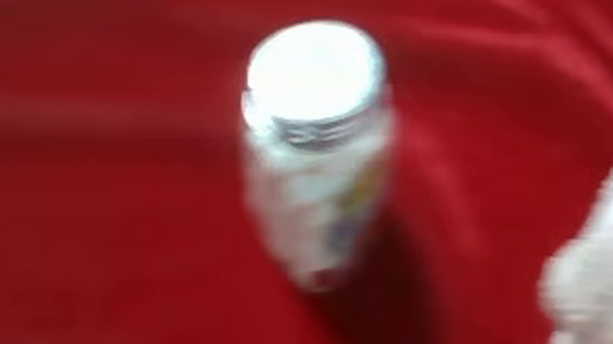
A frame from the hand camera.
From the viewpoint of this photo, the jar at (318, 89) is 32 centimeters away.
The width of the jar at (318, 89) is 4 centimeters.
